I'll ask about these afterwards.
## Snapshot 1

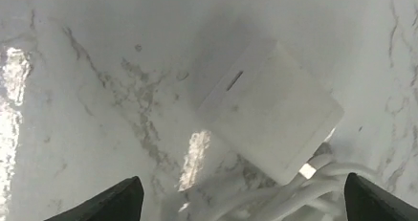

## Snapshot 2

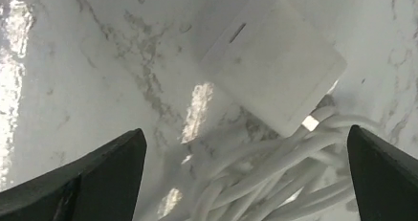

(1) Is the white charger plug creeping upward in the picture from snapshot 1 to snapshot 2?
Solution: yes
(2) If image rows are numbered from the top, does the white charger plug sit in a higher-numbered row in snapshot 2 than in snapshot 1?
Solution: no
